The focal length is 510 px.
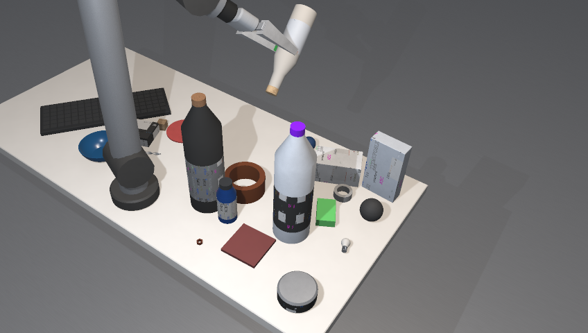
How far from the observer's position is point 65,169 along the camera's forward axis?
4.333ft

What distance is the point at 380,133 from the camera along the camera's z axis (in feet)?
4.02

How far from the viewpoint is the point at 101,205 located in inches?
48.62

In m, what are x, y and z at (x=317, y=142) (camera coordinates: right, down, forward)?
(0.066, -0.068, 1.448)

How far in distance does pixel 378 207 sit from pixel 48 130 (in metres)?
0.92

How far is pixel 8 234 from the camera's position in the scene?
2.15 m

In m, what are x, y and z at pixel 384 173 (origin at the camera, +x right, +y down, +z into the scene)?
(0.222, 0.016, 1.247)

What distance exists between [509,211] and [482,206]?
127mm

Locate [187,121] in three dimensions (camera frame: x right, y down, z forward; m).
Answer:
(-0.225, -0.095, 1.076)

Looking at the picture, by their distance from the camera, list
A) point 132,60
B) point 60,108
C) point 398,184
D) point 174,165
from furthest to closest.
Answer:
point 132,60 → point 60,108 → point 174,165 → point 398,184

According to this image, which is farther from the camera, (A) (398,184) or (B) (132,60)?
(B) (132,60)

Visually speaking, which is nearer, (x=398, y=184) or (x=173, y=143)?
(x=398, y=184)

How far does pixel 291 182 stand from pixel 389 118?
1.93m

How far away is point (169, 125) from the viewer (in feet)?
4.81

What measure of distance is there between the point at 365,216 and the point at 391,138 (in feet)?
0.64

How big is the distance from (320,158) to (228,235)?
1.008 feet

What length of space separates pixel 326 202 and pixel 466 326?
1.03 meters

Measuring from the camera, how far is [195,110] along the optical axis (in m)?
1.06

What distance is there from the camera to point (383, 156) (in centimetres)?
121.9

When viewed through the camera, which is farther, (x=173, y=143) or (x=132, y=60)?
(x=132, y=60)

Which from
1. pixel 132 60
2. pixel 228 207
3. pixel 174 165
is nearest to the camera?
pixel 228 207

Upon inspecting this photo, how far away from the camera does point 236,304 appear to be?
3.502 ft

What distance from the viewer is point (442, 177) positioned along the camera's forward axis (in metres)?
2.53
